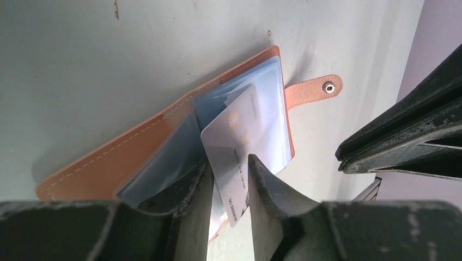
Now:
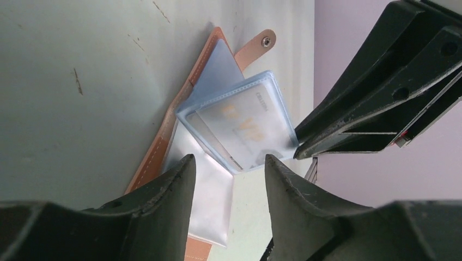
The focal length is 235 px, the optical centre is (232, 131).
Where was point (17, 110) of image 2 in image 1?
[50, 14]
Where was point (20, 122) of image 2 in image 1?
[52, 27]
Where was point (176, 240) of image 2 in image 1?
on the gripper
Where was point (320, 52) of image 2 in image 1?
[417, 58]
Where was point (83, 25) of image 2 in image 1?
out of view
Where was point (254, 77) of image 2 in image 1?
moved
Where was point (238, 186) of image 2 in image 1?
hidden
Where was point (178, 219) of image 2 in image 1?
on the gripper
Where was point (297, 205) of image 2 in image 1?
on the gripper
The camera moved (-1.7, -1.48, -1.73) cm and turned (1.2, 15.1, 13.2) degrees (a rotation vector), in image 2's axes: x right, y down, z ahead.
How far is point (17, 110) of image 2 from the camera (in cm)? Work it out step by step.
Same point in image 1: (50, 14)
Lens distortion: small
With the camera's turn undone = (50, 14) rotated by (-1.2, -15.1, -13.2) degrees = (-108, 50)
Shift in x = -108 - 17 = -125 px
Pixels from centre = -108 - 232 = -340 px
Depth = (focal length × move right - pixels from centre × move ahead) / shift = (235 × (-1.7) - (-340) × (-1.73)) / (-125) = (-399.5 - 588.2) / (-125) = -987.7 / (-125) = 7.9 cm
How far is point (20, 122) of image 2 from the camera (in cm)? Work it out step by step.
Same point in image 1: (52, 27)
Lens distortion: small
With the camera's turn undone = (52, 27) rotated by (-1.2, -15.1, -13.2) degrees = (-100, 66)
Shift in x = -100 - 20 = -120 px
Pixels from centre = -100 - 232 = -332 px
Depth = (focal length × move right - pixels from centre × move ahead) / shift = (235 × (-1.7) - (-332) × (-1.73)) / (-120) = (-399.5 - 574.36) / (-120) = -973.86 / (-120) = 8.1 cm
